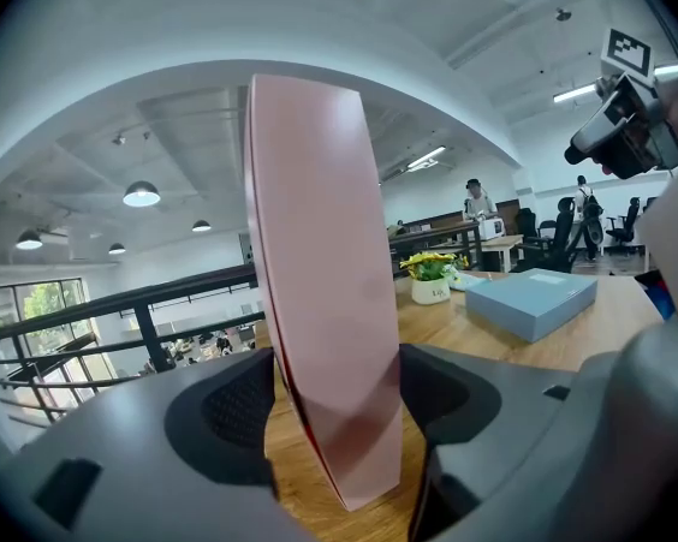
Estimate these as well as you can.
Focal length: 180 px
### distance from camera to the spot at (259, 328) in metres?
Approximately 0.61 m.

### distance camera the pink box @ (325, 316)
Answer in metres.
Approximately 0.07 m.

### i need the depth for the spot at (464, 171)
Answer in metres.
Approximately 4.17 m.

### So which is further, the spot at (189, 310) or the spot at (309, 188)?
The spot at (189, 310).

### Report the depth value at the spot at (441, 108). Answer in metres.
Approximately 1.23 m.

